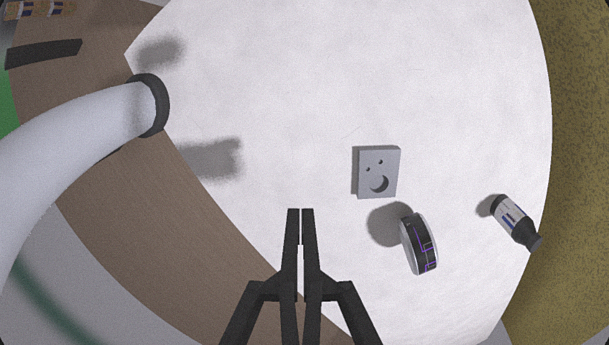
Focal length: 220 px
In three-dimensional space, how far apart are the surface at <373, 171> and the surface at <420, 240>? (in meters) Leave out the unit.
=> 0.10
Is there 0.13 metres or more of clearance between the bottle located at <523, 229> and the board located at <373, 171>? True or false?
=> true
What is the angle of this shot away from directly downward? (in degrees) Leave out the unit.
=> 26
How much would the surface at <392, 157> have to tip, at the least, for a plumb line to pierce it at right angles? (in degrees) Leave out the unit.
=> 0
